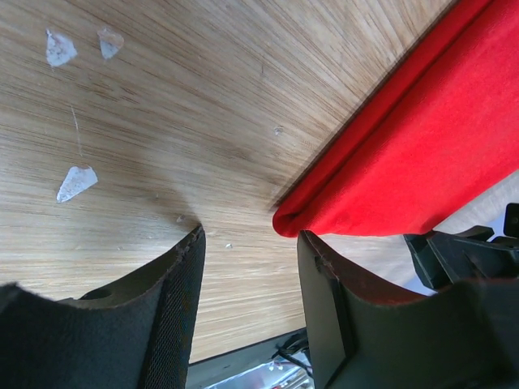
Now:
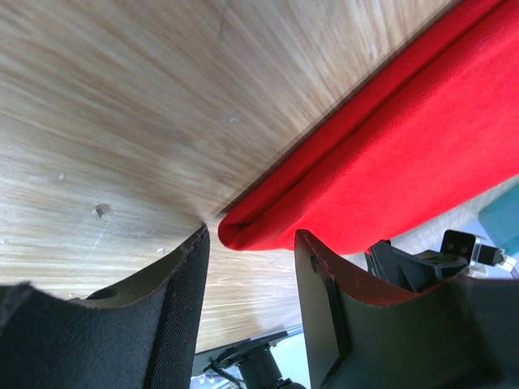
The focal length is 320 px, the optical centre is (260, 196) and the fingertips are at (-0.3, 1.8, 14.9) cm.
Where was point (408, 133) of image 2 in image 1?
[434, 115]
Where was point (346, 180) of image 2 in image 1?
[381, 165]
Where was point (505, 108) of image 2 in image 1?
out of view
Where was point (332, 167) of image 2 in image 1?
[366, 156]
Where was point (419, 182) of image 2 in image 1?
[458, 157]
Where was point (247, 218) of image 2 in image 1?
[296, 209]
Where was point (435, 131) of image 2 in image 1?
[463, 108]
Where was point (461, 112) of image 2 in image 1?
[487, 85]
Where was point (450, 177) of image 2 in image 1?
[493, 147]
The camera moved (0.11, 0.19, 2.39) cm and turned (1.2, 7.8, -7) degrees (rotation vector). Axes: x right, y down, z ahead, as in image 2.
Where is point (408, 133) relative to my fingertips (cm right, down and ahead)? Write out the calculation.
In image 1: (434, 115)
Lens distortion: small
With the camera's turn undone = (434, 115) rotated by (-1.2, -7.8, 7) degrees = (388, 145)
Shift in x = 388 − 408 = -20 px
Pixels from centre = 388 − 260 = 128 px
Depth = (focal length × move right − pixels from centre × move ahead) / shift = (320 × 0.11 − 128 × 2.39) / (-20) = (35.2 − 305.92) / (-20) = -270.72 / (-20) = 13.5 cm
Right of the camera = (x − centre x) × depth / focal length = (408 − 260) × 13.5 / 320 = 6.2 cm
Down from the camera = (y − centre y) × depth / focal length = (133 − 196) × 13.5 / 320 = -2.7 cm
Offset = (right, down, depth) − fingertips = (6.2, -2.7, 13.5) − (-0.3, 1.8, 14.9) = (6.5, -4.5, -1.4) cm
Between the fingers? no
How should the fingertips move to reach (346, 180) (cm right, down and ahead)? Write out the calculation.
In image 1: (381, 165)
Lens distortion: small
With the camera's turn undone = (381, 165) rotated by (-1.2, -7.8, 7) degrees = (336, 185)
Shift in x = 336 − 346 = -10 px
Pixels from centre = 336 − 260 = 76 px
Depth = (focal length × move right − pixels from centre × move ahead) / shift = (320 × 0.11 − 76 × 2.39) / (-10) = (35.2 − 181.64) / (-10) = -146.44 / (-10) = 14.6 cm
Right of the camera = (x − centre x) × depth / focal length = (346 − 260) × 14.6 / 320 = 3.9 cm
Down from the camera = (y − centre y) × depth / focal length = (180 − 196) × 14.6 / 320 = -0.7 cm
Offset = (right, down, depth) − fingertips = (3.9, -0.7, 14.6) − (-0.3, 1.8, 14.9) = (4.2, -2.5, -0.3) cm
Between the fingers? no
